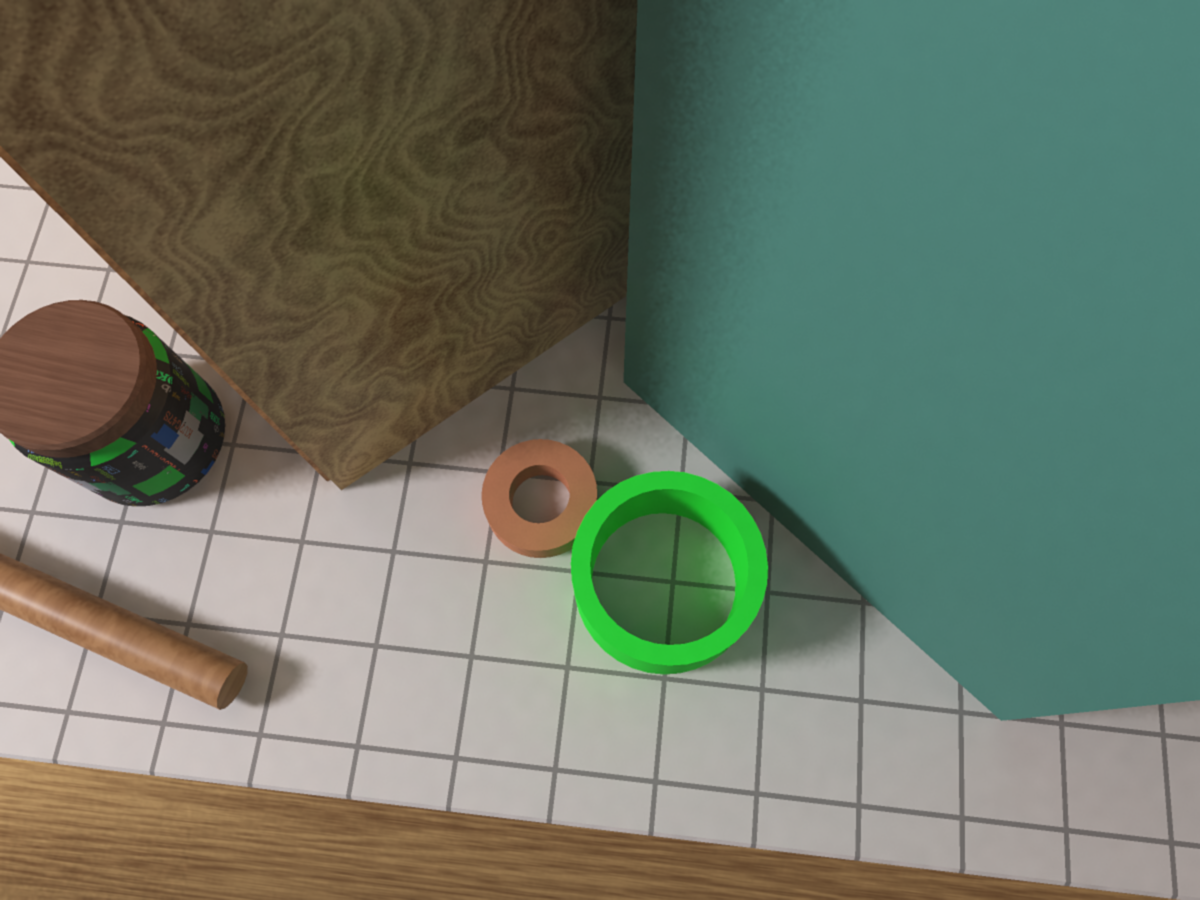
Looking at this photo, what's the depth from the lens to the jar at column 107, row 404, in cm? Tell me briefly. Roughly 42.6 centimeters from the viewpoint.
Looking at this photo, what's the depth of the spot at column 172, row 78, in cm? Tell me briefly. Roughly 23.9 centimeters from the viewpoint.
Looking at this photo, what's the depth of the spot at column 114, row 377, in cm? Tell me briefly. Roughly 43.0 centimeters from the viewpoint.
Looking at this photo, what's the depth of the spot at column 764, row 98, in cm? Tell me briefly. Roughly 25.3 centimeters from the viewpoint.
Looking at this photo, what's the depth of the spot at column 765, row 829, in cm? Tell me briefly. Roughly 45.3 centimeters from the viewpoint.
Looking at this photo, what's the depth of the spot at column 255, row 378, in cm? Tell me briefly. Roughly 37.1 centimeters from the viewpoint.
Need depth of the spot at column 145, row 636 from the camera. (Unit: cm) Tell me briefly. The spot at column 145, row 636 sits about 46.1 centimeters away.
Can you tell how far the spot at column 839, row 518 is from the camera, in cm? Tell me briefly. Roughly 43.3 centimeters.
